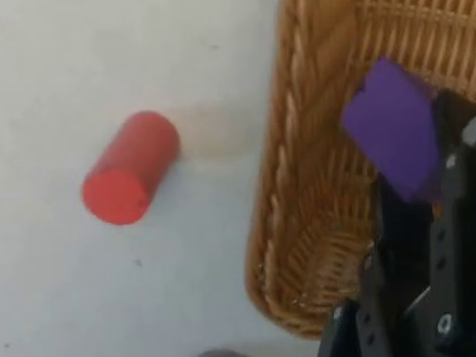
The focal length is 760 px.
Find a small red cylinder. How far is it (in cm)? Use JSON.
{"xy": [121, 184], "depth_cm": 32.6}
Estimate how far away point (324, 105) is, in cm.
32.2
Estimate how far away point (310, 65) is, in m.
0.291
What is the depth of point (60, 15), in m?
0.346
